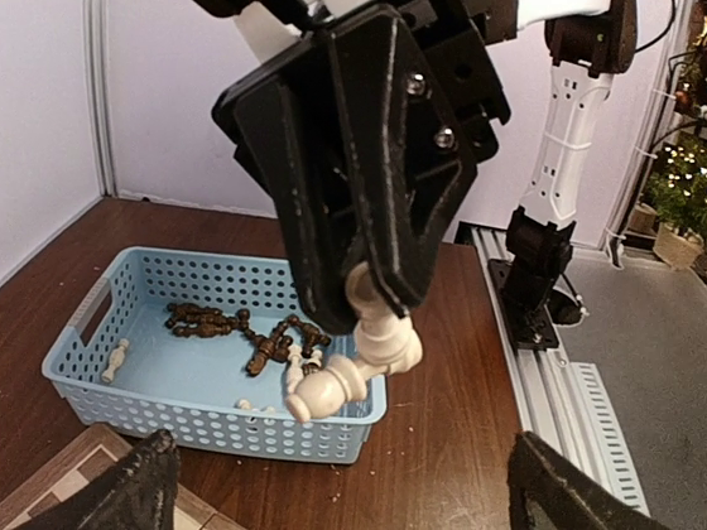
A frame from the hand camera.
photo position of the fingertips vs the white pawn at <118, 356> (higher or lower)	lower
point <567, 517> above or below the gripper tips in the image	below
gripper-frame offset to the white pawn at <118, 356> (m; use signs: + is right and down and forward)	(-0.244, 0.194, 0.249)
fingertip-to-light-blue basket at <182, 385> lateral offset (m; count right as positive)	-0.167
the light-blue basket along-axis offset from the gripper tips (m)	0.238
